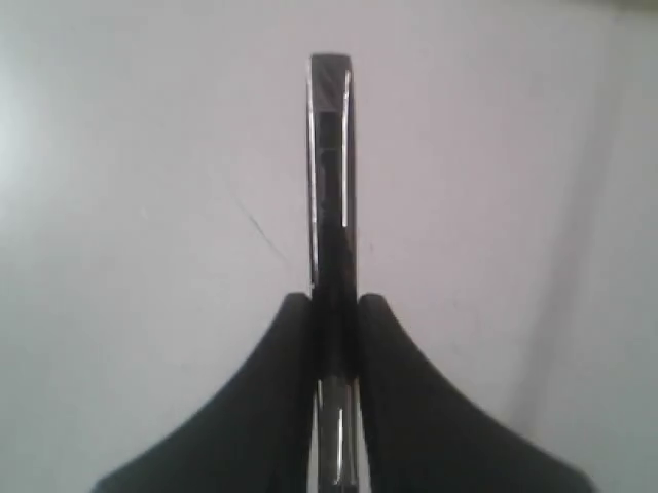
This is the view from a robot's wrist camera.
From the camera's point of view, is the spot at column 573, row 211 more than 50 cm away? Return a boolean.
=> False
I'd like the distance from the camera to the spot at column 508, row 334. Give it in centimetres.
=> Approx. 20.8 cm
How far away does the spot at column 120, row 221 sit from the point where this was shot in centimetres?
=> Approx. 27.0 cm
Calculate the distance from the spot at column 346, row 15 to the spot at column 57, row 310. Give it in centimetres.
=> Approx. 21.4 cm
Tell me how far it is between the spot at column 120, row 221 and the spot at column 114, row 333. Give it in centimetres.
=> Approx. 5.8 cm
Is the spot at column 57, row 310 less than 39 cm from the camera? Return a boolean.
=> True
